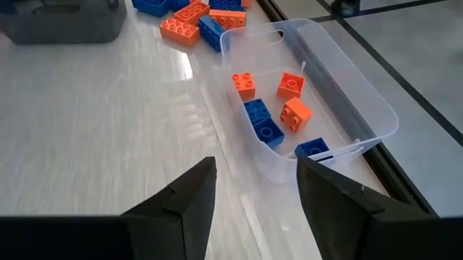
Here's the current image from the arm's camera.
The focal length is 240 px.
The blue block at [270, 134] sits 17.4 cm from the gripper's fingertips.
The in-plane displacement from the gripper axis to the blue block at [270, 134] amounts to 3.7 cm to the right and 4.7 cm down.
